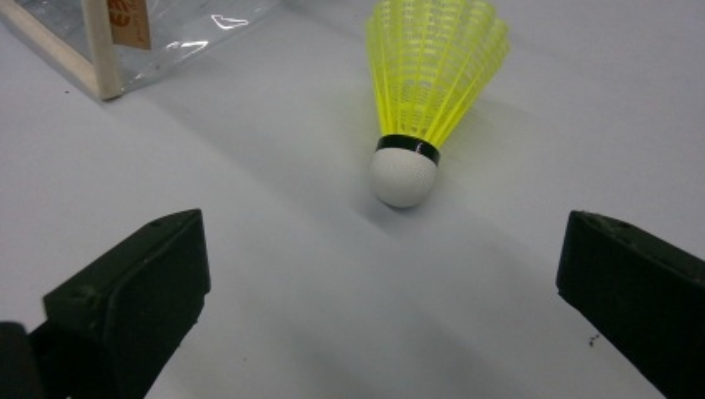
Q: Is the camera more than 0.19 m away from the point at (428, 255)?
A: No
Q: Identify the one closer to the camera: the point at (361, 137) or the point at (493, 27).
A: The point at (493, 27)
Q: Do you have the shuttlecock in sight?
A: Yes
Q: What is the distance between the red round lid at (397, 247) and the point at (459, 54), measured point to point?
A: I don't see any red round lid in this image.
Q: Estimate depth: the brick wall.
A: I can't find the brick wall in this picture.
